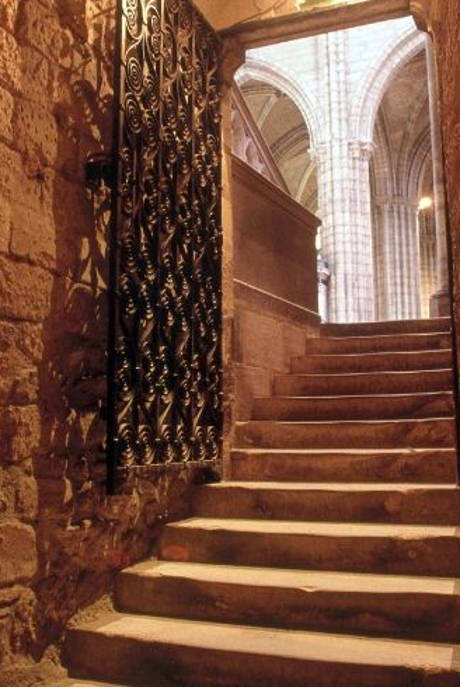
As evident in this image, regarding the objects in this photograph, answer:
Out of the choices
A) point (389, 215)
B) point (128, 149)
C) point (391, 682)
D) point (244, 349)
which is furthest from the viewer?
point (389, 215)

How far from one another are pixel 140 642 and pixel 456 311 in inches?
67.0

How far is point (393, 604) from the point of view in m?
2.32

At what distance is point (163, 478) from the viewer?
3131 millimetres

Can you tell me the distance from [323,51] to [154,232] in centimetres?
1024

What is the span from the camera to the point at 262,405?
435cm

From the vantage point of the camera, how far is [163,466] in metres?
2.92

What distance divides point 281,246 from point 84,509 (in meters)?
3.29

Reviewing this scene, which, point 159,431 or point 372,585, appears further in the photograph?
point 159,431

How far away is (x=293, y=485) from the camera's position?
3.21 metres

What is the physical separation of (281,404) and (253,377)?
0.25 meters

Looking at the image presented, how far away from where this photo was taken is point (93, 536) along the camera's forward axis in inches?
106

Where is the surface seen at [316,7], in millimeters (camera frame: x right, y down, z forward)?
(497, -1934, 3850)

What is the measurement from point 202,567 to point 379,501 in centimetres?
79

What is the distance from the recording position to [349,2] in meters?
3.72

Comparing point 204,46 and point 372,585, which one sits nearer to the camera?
point 372,585

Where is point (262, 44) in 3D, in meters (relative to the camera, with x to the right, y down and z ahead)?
(0.19, -1.75, 3.93)

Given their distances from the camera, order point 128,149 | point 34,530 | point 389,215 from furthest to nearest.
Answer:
1. point 389,215
2. point 128,149
3. point 34,530

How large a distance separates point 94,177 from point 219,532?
156cm

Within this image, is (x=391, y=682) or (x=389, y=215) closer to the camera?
(x=391, y=682)

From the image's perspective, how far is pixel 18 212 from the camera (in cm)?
235

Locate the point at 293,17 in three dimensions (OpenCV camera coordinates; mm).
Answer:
(368, -1881, 3861)

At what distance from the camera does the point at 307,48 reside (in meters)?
12.2
